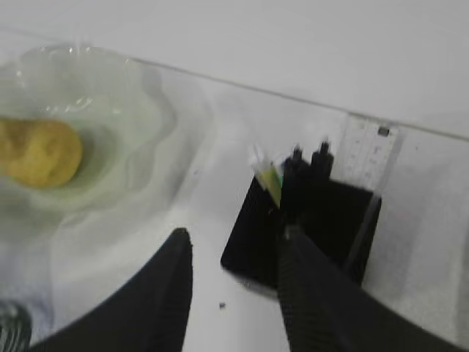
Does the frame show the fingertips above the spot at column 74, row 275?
yes
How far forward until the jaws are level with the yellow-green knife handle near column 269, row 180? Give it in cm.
8.6
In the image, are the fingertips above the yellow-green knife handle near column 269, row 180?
no
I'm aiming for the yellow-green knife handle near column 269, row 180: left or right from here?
right
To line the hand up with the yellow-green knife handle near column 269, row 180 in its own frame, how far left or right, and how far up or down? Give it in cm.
right by 2.3, down by 2.3
